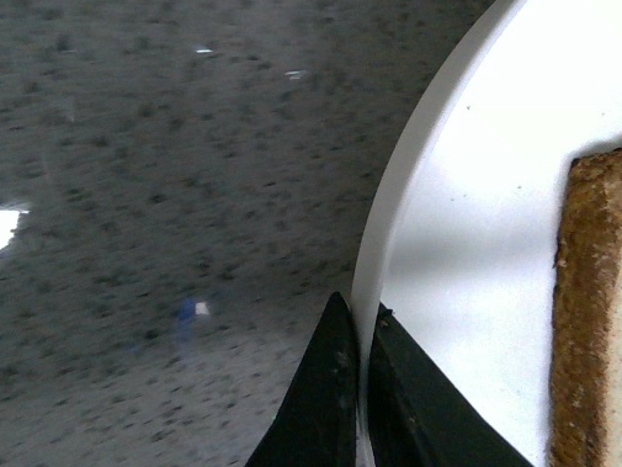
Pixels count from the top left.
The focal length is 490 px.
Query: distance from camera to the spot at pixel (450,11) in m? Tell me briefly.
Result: 0.121 m from the camera.
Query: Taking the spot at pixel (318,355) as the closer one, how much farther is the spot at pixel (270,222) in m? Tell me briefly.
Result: 0.033 m more distance.
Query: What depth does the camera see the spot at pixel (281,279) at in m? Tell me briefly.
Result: It's 0.118 m away.
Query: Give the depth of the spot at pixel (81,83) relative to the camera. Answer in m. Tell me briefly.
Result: I'd say 0.089 m.
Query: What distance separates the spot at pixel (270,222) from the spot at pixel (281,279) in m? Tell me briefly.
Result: I get 0.015 m.
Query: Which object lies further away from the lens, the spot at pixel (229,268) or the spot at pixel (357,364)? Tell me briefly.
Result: The spot at pixel (229,268) is further away.
